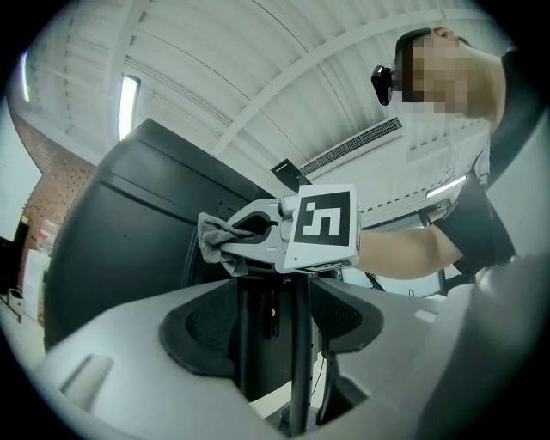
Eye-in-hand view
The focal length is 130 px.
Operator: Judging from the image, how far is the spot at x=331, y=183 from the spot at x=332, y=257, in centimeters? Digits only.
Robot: 191.7
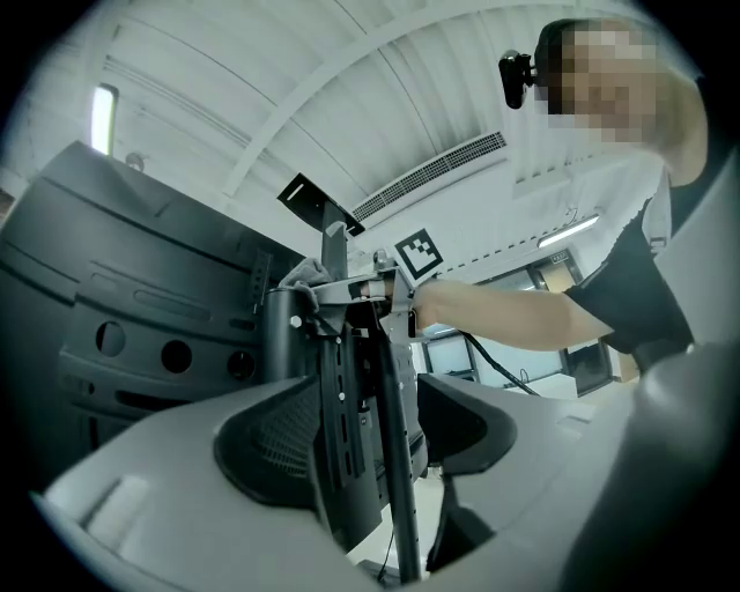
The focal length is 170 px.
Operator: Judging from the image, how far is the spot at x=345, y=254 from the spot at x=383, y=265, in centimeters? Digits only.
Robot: 16.4
